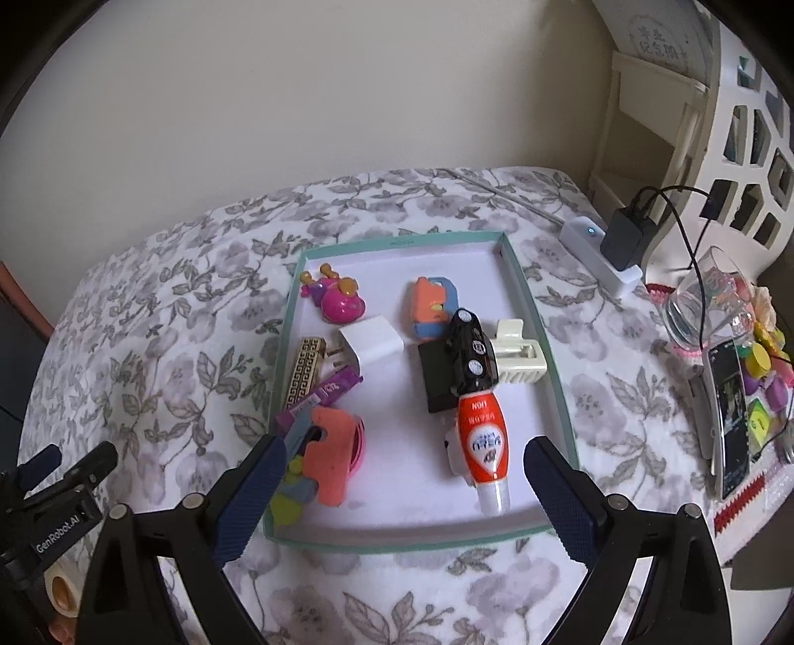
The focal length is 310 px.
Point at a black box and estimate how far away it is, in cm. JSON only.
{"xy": [435, 380], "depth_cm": 22.6}
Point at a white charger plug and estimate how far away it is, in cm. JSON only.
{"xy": [372, 345], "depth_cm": 24.3}
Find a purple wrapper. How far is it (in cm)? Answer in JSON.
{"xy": [328, 392], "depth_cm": 24.0}
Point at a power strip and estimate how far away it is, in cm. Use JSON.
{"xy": [603, 253], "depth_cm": 28.5}
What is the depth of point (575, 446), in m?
0.188
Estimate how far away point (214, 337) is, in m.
0.312
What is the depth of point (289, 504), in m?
0.182
